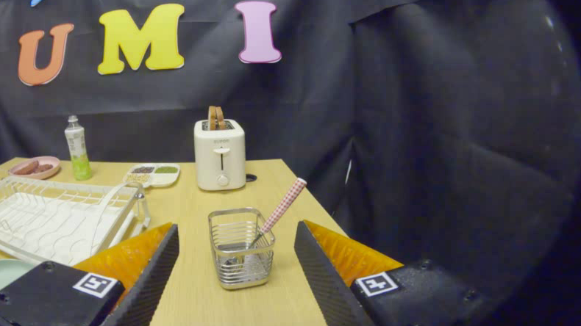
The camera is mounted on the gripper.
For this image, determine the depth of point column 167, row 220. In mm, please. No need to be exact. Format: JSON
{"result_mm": 404}
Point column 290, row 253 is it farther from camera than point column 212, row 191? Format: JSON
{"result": false}
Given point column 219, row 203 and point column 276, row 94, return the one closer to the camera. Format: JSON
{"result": "point column 219, row 203"}
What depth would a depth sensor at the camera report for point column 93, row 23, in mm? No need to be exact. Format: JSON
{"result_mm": 510}
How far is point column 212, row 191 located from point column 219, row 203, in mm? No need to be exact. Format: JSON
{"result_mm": 81}
